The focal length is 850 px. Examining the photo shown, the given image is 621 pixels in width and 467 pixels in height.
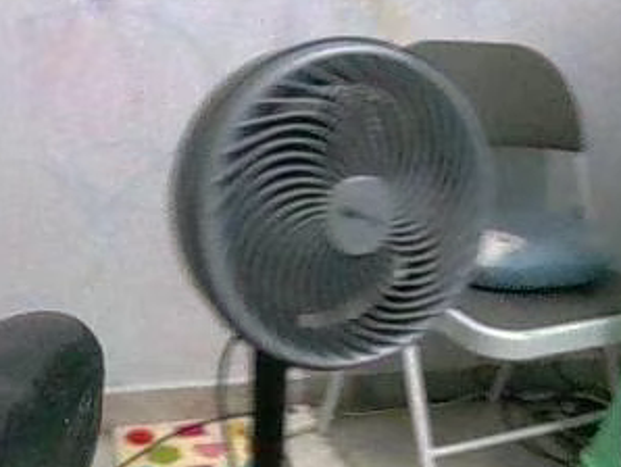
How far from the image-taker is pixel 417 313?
2.281 feet

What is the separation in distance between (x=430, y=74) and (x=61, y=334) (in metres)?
0.60

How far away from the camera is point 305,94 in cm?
62.0

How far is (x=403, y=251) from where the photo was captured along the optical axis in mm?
683

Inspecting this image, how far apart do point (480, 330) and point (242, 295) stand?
544 mm

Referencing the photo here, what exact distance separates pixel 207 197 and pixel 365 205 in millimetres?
127

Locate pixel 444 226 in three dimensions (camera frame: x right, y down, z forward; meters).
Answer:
(0.110, -0.006, 0.700)

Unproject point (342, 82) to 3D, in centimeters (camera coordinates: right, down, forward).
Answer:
(2.4, -11.0, 63.6)

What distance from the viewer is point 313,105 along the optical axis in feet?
2.04

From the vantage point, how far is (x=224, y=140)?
590 mm

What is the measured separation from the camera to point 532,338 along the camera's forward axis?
108.4cm

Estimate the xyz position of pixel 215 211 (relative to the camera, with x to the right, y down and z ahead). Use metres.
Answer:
(-0.066, -0.015, 0.594)

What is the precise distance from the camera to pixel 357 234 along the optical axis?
649 millimetres

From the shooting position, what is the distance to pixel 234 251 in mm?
612

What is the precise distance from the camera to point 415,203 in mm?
684
